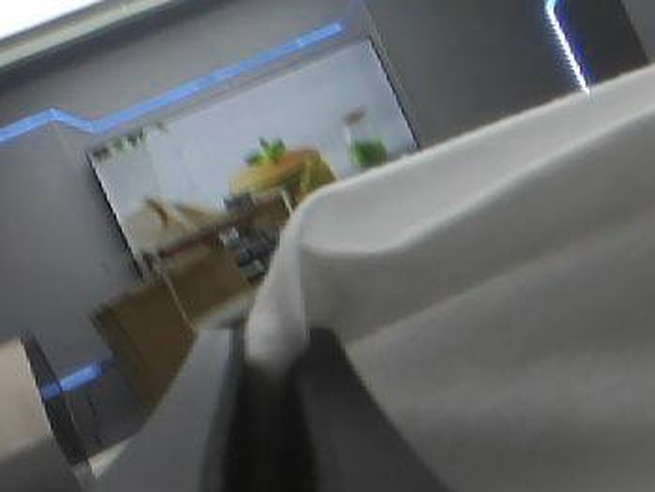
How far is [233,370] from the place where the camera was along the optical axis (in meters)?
0.105

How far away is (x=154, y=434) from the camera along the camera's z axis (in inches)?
3.56

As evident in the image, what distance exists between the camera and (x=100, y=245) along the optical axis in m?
3.618

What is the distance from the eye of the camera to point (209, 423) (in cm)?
9.2

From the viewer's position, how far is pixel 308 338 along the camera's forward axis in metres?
0.114
